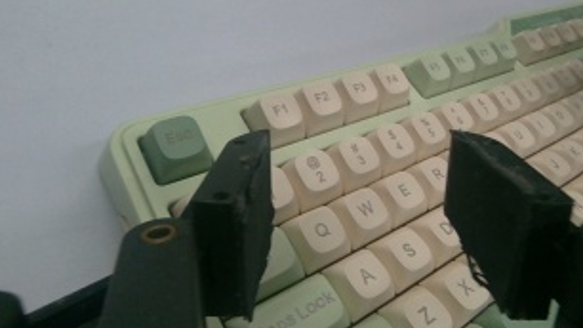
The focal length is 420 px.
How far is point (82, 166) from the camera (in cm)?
15.8
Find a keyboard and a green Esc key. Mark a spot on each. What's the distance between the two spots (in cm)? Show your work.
Keyboard: pixel (376, 313), depth ≈ 12.3 cm
Green Esc key: pixel (174, 145), depth ≈ 12.7 cm
Difference in the image plane ≈ 7.9 cm
Depth difference = 12.7 − 12.3 = 0.4 cm
Distance = √(difference in the image plane² + depth difference²) = √(7.9² + 0.4²) = 7.9 cm
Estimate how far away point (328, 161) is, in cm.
14.4
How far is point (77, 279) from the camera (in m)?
0.133
